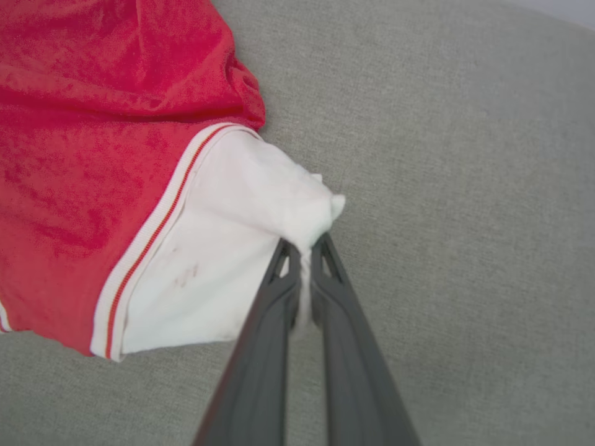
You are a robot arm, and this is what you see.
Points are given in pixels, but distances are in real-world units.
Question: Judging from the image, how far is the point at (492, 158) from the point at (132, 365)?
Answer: 283 mm.

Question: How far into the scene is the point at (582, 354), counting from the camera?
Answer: 193 mm.

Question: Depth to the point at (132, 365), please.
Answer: 183 mm.

